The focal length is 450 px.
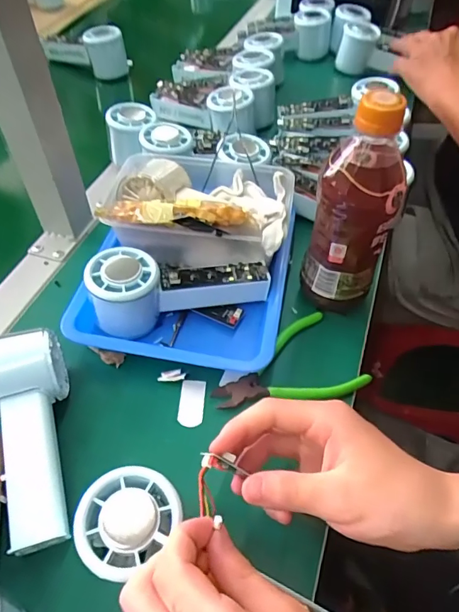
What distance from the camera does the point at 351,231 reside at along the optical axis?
33.4cm

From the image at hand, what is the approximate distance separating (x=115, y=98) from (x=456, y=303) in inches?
24.77

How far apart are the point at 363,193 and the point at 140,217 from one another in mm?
176

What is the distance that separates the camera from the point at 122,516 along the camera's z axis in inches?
9.76

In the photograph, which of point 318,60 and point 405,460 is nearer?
point 405,460

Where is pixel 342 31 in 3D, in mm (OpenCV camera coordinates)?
(178, -433, 713)

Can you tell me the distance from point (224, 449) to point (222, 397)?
91 millimetres

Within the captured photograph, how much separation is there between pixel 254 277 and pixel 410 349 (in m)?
0.576

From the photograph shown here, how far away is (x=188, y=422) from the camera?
34.6 centimetres

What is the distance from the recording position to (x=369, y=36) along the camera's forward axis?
2.249 feet

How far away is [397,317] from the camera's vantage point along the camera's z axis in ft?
2.444

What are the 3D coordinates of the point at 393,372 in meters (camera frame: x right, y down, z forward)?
(0.332, 0.136, 0.916)

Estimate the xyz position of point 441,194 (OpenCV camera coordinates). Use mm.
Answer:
(313, -164, 666)

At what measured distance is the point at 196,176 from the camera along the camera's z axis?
0.465 meters

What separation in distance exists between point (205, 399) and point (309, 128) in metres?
0.365

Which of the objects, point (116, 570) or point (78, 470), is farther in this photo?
point (78, 470)

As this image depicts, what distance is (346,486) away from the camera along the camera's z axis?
249 mm

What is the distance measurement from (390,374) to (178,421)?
68.6cm

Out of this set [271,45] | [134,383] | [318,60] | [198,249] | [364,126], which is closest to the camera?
[364,126]

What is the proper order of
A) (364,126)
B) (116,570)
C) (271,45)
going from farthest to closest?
(271,45) → (364,126) → (116,570)

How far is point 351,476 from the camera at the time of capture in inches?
9.86

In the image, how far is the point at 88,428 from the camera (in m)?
0.344

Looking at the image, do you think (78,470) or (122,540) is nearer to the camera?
(122,540)
